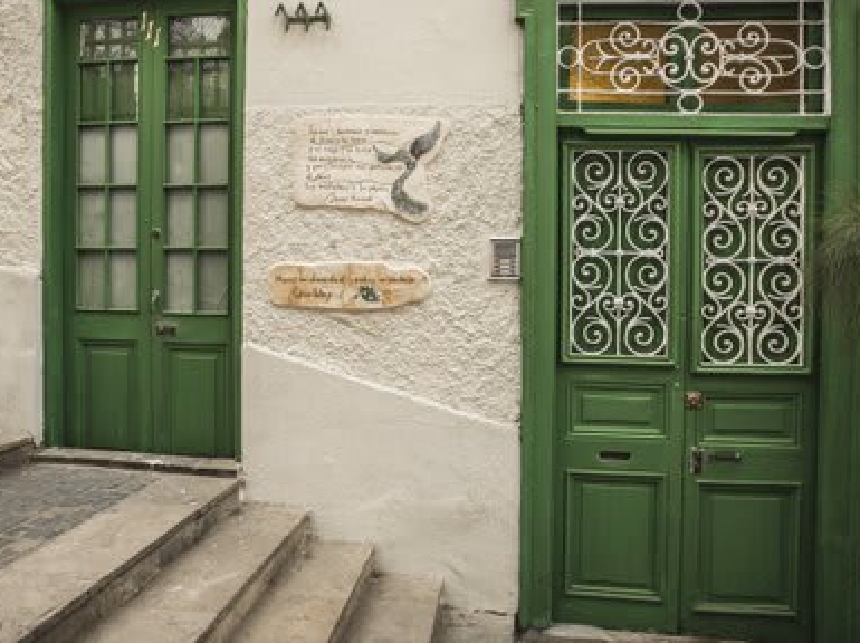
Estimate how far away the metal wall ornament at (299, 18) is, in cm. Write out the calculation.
Edges: (274, 15), (330, 14)
Real size ≈ 33.7 cm
Size in the image = √((330 − 274)² + (15 − 14)²) = 56 px
Focal length ≈ 630 px
Distance from the camera = focal length × real size / size in the image = 630 × 33.7 / 56 = 379.1 cm
